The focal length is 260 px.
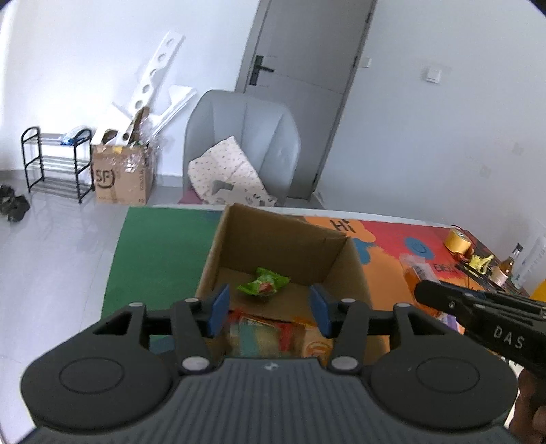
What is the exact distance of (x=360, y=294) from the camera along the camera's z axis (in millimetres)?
245

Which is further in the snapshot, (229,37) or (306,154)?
(306,154)

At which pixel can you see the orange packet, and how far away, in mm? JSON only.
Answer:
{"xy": [415, 272], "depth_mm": 180}

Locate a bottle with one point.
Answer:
(505, 268)

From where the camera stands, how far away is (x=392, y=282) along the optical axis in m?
0.426

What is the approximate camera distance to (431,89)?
3.437 ft

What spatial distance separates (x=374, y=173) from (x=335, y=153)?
526 millimetres

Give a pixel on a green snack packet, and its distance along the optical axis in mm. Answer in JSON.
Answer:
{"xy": [263, 285], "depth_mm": 295}

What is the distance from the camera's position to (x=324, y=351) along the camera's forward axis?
0.233 metres

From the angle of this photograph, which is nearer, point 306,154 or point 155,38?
point 155,38

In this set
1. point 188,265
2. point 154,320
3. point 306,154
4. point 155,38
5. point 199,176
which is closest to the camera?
point 154,320

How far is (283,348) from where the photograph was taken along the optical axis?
253 mm

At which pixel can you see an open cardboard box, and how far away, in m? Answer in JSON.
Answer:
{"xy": [345, 270], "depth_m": 0.294}

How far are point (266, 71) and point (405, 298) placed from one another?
175.8cm

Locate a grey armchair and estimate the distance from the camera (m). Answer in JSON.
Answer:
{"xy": [242, 137], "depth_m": 1.024}

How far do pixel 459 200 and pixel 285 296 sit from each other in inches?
42.79

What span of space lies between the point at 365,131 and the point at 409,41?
29.79 inches

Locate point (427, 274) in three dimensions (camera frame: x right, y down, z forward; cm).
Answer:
(12.3, 3.6, 17.1)

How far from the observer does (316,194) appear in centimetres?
224.4

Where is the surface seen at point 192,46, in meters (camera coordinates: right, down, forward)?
(-0.529, -1.240, 1.344)

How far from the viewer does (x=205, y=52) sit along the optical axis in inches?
55.09

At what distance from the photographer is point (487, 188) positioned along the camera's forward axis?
0.797 meters
